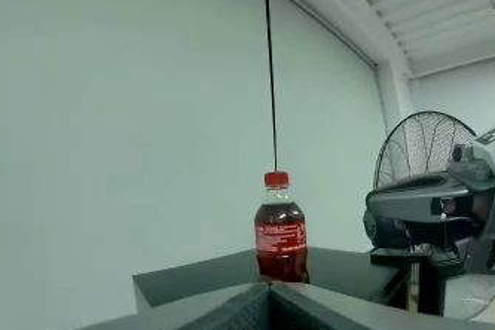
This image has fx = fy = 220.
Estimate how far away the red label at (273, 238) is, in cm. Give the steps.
Physical span: about 5.4 cm
Opposite edges: (256, 238), (305, 238)
Apparent span = 305 - 256 = 49 px
Distance = focal length * physical span / apparent span = 220 * 5.4 / 49 = 24.2 cm
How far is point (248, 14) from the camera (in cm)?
110.3
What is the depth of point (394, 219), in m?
0.218
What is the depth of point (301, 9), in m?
1.471
